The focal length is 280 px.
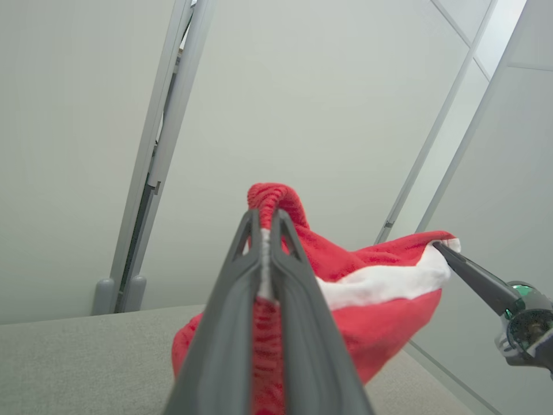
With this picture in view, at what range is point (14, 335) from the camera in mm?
340

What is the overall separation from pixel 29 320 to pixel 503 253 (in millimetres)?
1408

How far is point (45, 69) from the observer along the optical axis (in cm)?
44.6

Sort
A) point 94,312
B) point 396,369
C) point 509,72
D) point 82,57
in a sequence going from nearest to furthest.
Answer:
point 82,57 → point 396,369 → point 94,312 → point 509,72

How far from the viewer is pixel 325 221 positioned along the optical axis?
1023 mm

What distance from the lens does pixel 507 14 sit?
101.5cm

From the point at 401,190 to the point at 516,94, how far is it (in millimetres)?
531

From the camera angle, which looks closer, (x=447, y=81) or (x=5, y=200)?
(x=5, y=200)

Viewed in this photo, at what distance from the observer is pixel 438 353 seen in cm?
105.9

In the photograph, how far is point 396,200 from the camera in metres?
1.240

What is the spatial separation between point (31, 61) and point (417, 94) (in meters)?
1.120

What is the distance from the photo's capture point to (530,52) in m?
0.963

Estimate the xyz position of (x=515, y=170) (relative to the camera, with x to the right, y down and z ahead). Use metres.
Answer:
(0.851, -0.132, 0.984)

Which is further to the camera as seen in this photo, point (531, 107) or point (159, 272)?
point (531, 107)

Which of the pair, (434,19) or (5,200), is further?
(434,19)

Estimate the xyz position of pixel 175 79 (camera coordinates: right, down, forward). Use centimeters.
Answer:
(-21.3, -27.1, 57.9)

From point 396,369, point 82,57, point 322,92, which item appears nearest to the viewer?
point 82,57

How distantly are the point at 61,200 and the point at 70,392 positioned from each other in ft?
1.240

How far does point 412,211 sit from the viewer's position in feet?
4.130

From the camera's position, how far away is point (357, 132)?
93.4 centimetres

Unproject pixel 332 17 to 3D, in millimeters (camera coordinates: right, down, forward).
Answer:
(146, -496, 712)

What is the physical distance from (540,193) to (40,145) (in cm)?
139.1

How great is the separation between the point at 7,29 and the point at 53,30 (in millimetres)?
63
